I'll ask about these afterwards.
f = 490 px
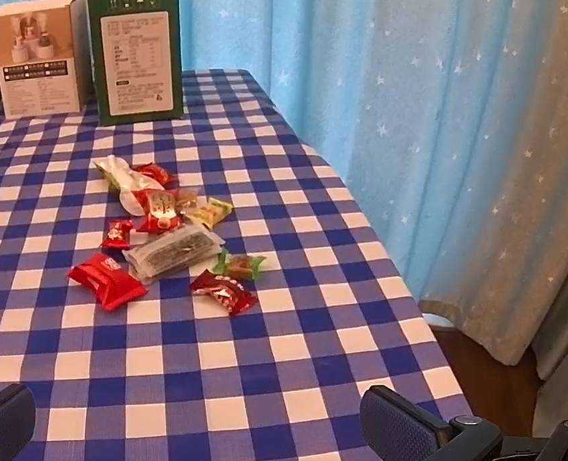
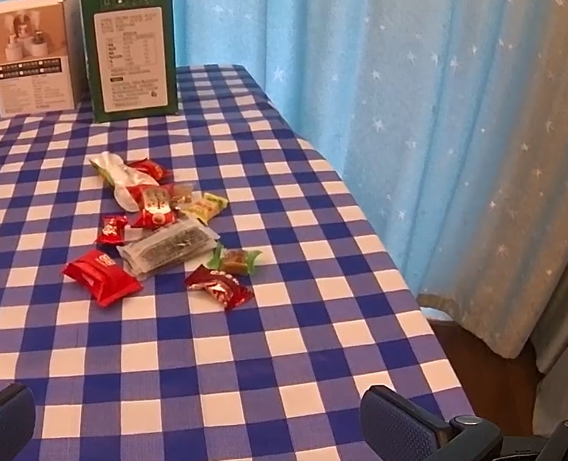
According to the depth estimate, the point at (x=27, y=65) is 68.3 cm from the camera.
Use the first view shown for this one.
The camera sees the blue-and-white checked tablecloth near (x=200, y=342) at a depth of 37.7 cm.
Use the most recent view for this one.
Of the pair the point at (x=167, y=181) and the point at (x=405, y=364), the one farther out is the point at (x=167, y=181).
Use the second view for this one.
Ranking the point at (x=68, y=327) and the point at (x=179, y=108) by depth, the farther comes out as the point at (x=179, y=108).
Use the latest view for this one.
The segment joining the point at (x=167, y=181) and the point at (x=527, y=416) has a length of 120.4 cm.
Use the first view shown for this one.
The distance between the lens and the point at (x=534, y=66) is 99.0 cm.
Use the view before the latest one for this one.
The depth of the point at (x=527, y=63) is 98.4 cm.
